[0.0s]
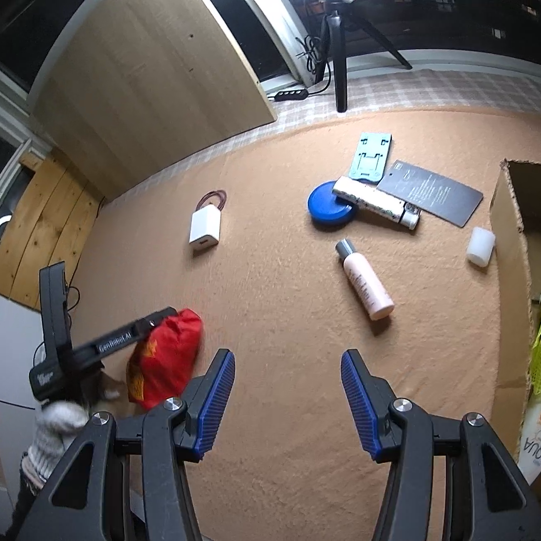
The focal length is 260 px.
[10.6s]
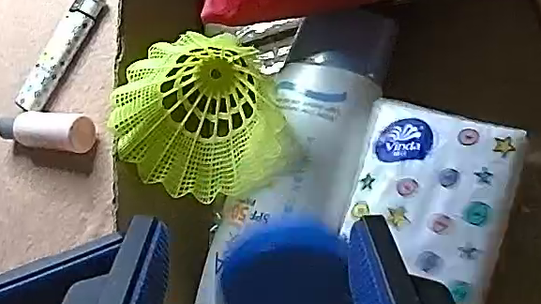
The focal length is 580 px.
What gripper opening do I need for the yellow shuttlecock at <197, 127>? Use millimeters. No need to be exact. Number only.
67
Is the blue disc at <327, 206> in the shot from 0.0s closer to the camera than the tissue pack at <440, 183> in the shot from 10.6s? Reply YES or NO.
NO
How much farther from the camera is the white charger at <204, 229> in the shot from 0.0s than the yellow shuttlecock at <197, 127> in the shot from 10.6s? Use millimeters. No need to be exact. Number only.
73
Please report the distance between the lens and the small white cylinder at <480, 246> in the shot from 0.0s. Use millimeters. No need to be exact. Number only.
172
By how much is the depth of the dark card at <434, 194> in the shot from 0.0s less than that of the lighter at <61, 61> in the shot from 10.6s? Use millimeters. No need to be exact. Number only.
132
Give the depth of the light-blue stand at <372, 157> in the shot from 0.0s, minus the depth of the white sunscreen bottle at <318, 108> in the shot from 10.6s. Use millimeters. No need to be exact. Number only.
39
